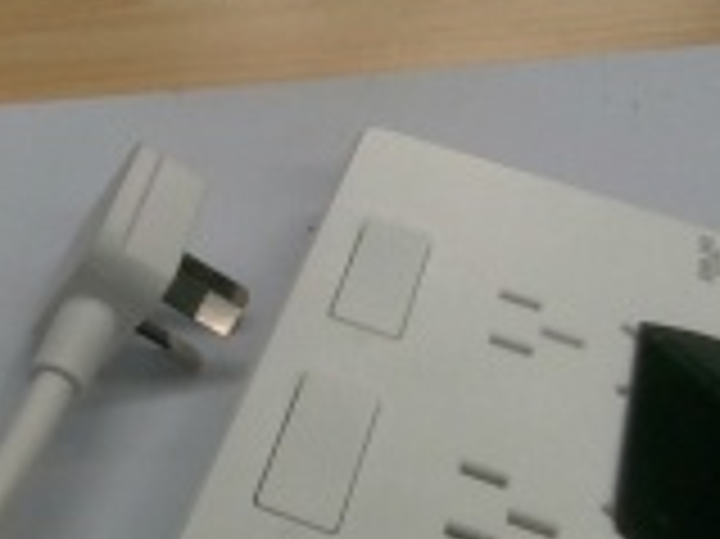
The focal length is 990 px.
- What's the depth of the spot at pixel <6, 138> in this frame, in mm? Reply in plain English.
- From where the picture was taken, the spot at pixel <6, 138> is about 239 millimeters away.
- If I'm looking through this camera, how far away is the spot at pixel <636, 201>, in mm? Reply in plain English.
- The range from the camera to the spot at pixel <636, 201> is 274 millimeters.
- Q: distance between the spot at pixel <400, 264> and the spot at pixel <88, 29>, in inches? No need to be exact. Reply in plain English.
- The distance of the spot at pixel <400, 264> from the spot at pixel <88, 29> is about 7 inches.
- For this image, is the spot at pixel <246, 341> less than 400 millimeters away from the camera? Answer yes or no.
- yes
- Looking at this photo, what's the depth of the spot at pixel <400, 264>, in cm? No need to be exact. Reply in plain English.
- From the lens, the spot at pixel <400, 264> is about 20 centimeters away.
